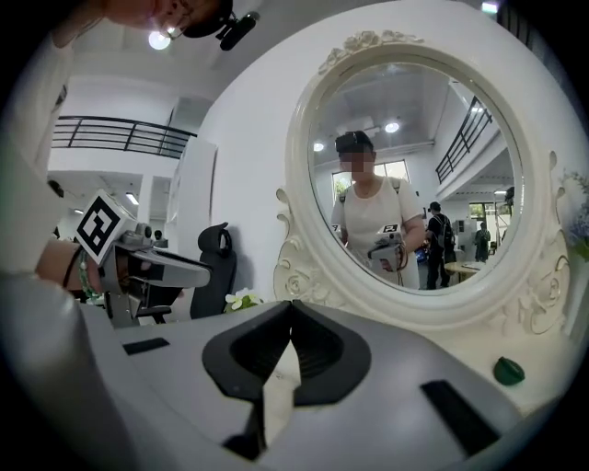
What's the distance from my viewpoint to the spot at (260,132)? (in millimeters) 593
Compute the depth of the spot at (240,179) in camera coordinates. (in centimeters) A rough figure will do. 69
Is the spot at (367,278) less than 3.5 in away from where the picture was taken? no
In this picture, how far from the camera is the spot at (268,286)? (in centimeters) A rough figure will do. 51
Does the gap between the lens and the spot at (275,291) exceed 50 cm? no
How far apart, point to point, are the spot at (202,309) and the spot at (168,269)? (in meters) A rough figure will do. 0.70
